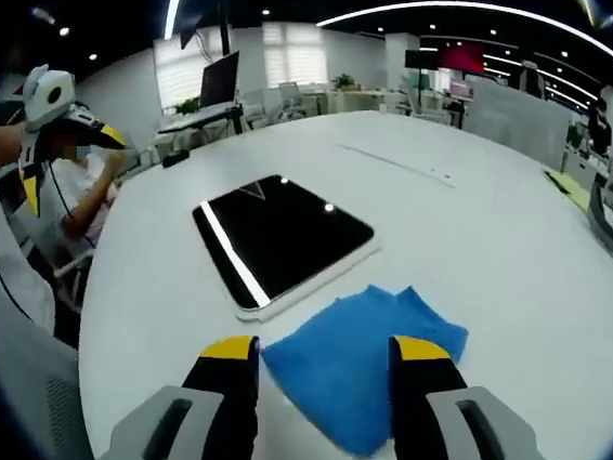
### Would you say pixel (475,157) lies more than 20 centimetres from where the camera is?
Yes

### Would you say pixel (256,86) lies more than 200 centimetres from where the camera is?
Yes

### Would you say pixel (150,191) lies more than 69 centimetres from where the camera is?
No

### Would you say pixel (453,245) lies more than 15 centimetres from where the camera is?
Yes

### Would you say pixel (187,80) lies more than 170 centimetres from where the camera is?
Yes

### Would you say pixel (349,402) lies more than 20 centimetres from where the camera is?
No

